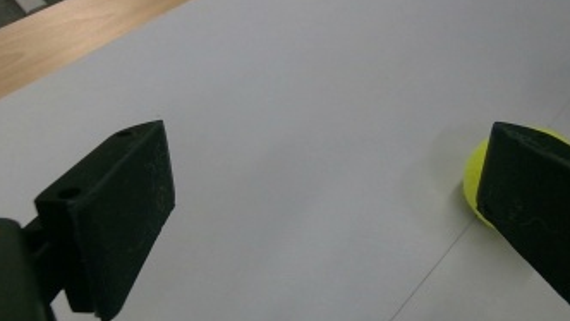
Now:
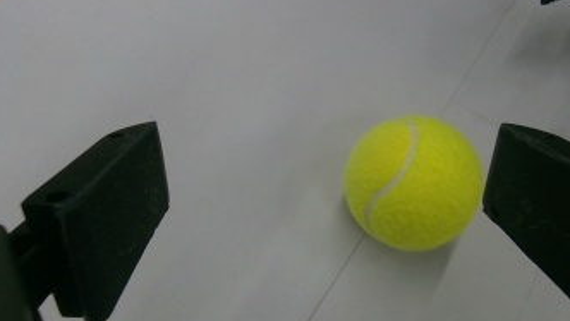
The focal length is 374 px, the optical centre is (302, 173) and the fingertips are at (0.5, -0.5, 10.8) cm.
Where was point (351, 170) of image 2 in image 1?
[469, 166]
